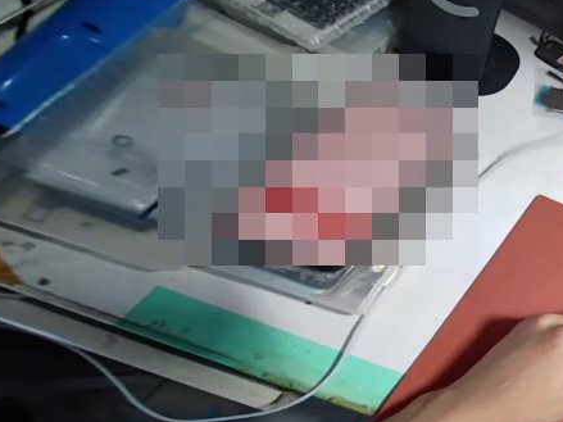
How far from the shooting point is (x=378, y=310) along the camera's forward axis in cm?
29.1

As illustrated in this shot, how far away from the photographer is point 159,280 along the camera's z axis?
348 mm

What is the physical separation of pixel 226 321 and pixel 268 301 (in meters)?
0.028

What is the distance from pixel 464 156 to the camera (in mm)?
286

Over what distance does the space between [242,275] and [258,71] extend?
0.162 metres

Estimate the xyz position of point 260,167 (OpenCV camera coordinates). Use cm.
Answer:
(-1.1, -3.4, 32.4)

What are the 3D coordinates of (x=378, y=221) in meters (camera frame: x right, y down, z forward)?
(0.048, 0.002, 0.292)

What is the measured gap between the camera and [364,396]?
0.271 m

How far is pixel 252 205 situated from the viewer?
32.0 cm

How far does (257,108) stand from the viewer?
1.101ft

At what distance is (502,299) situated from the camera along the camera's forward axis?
267 mm

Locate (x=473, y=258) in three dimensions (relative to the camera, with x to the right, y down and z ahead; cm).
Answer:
(11.0, 3.3, 28.9)

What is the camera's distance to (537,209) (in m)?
0.291

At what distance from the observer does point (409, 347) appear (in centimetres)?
27.7
